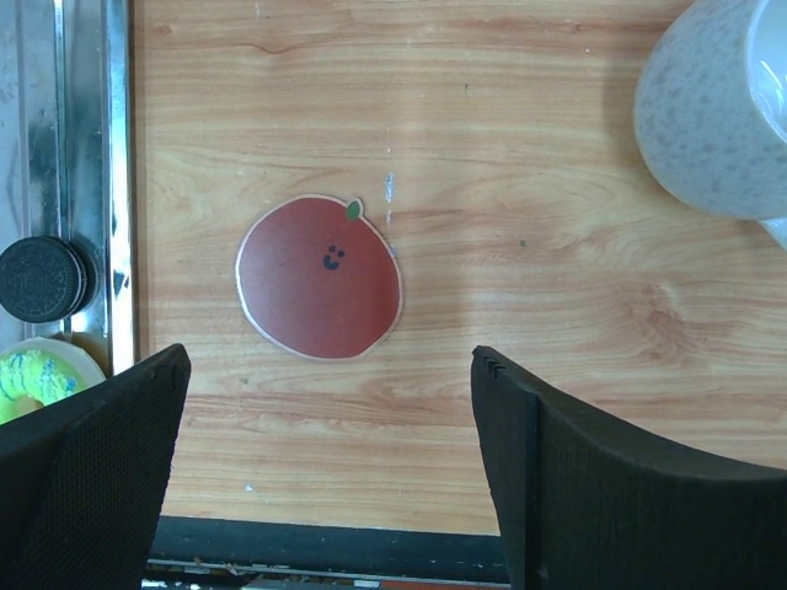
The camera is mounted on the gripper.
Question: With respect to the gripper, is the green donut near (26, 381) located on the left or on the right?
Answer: left

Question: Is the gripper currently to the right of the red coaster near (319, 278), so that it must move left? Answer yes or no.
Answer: yes

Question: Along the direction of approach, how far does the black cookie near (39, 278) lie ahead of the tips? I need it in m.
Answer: 0.100 m

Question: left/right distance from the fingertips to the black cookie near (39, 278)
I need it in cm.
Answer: left by 15.7 cm

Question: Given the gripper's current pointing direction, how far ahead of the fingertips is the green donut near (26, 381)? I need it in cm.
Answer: 5.1 cm

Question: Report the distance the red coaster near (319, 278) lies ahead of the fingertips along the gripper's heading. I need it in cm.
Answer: 10.0 cm

